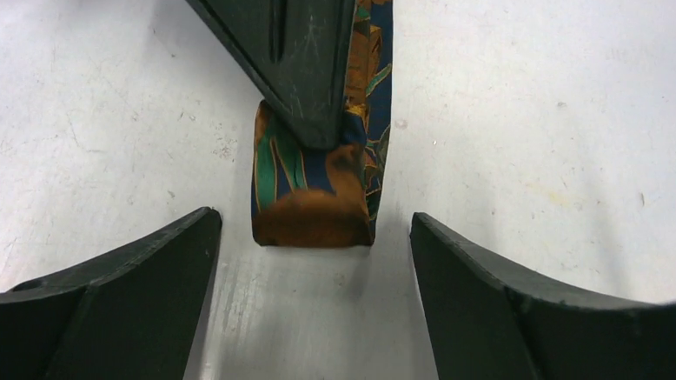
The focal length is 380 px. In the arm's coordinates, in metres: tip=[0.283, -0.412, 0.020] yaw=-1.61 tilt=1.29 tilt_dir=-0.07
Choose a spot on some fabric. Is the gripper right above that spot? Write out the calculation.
Fabric: at (315, 188)
Going straight down, the gripper lands at: (312, 218)
Gap right in the picture ≈ 0.000 m
Gap up in the picture ≈ 0.003 m
Picture right, in the arm's axes = (cos(yaw), sin(yaw)) = (cos(-1.61), sin(-1.61)) = (-0.039, -0.999)
Picture up, in the arm's axes = (-sin(yaw), cos(yaw)) = (0.999, -0.039)
Move = gap right × picture right + gap up × picture up = 0.000 × (-0.039, -0.999) + 0.003 × (0.999, -0.039) = (0.003, 0.000) m
Goal = tip + move = (0.283, -0.412) + (0.003, 0.000) = (0.286, -0.412) m
Length of the move = √(0.003² + 0.000²) = 0.003 m
Lined up (within 0.02 m)? 0.003 < 0.02, so yes
